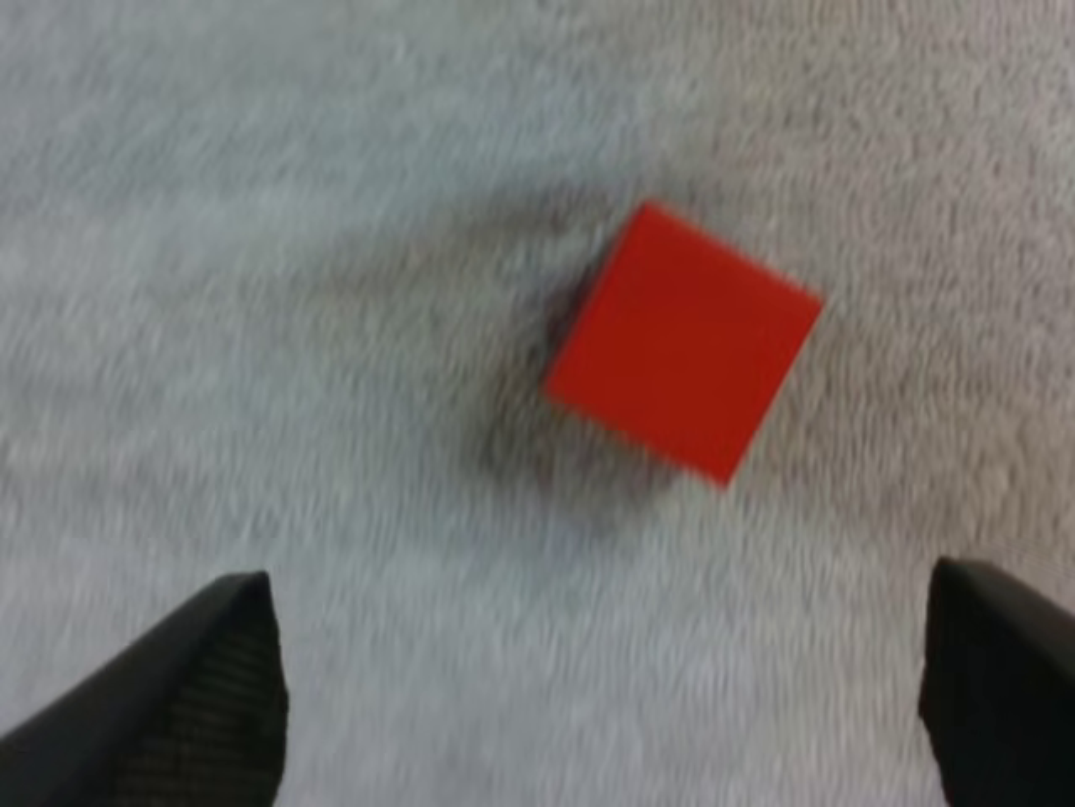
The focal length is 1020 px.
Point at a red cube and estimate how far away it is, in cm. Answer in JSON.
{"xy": [681, 340], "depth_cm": 19.0}
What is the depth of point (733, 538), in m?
0.23
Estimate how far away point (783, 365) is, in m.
0.19
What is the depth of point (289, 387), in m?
0.22
